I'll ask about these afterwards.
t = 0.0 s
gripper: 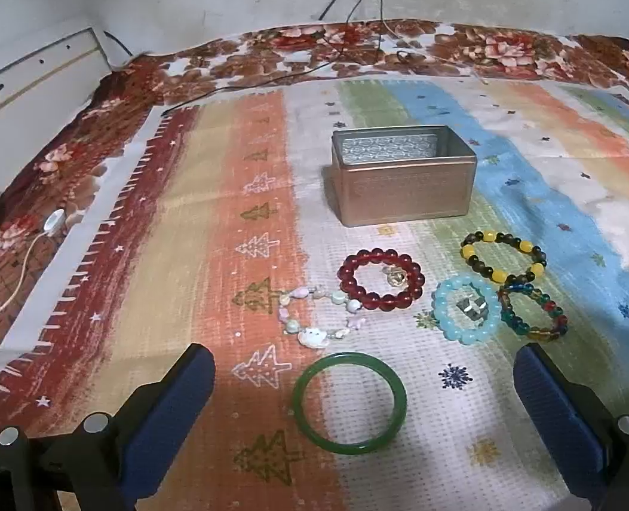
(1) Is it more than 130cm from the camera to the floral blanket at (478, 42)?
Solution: no
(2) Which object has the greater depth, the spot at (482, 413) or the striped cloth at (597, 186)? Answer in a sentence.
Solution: The striped cloth at (597, 186) sits farther back.
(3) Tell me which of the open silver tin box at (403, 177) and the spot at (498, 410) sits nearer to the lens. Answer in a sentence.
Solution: The spot at (498, 410) is the nearer one.
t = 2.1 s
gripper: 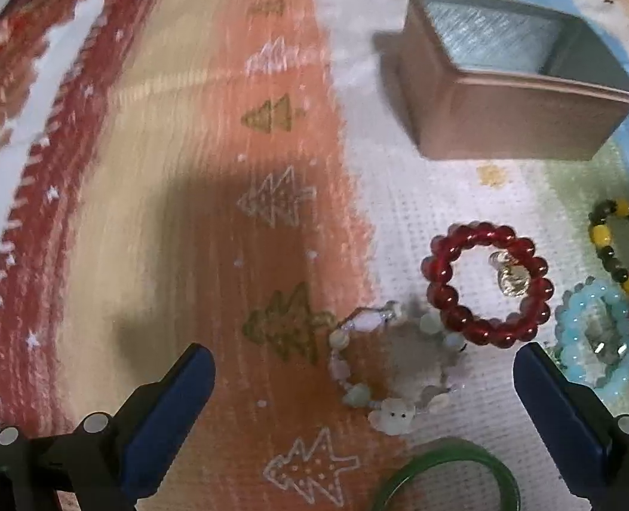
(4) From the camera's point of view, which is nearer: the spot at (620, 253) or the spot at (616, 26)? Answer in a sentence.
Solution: The spot at (620, 253) is closest.
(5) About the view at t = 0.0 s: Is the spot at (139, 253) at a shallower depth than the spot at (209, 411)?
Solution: no
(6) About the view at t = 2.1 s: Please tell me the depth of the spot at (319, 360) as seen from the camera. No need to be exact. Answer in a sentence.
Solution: I'd estimate 16cm.
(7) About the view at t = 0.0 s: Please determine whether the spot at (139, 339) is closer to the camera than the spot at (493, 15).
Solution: yes
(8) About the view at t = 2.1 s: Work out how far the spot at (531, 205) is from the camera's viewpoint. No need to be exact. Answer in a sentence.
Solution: It's 20cm away.
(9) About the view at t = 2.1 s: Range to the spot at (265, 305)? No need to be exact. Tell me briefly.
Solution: Approximately 18cm.
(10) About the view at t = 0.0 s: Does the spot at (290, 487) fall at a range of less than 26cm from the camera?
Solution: yes
